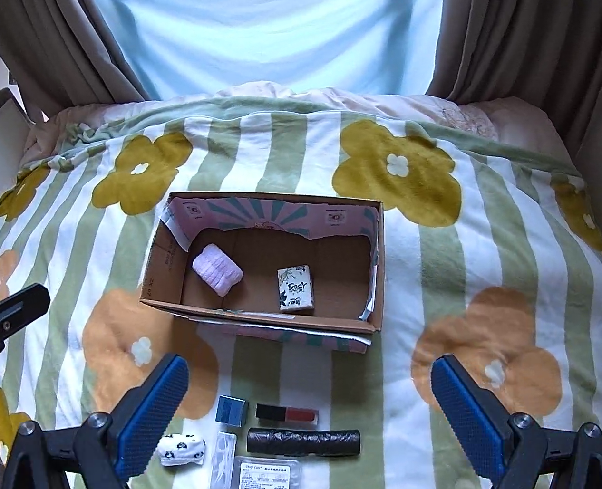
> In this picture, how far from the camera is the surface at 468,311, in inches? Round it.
Around 14 inches
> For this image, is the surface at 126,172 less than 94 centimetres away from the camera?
Yes
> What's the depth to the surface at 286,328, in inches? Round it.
Around 12 inches
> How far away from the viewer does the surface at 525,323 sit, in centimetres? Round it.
Around 33 centimetres
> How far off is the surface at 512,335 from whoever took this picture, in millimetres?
Around 331 millimetres
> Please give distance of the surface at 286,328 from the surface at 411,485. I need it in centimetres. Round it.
Around 25 centimetres
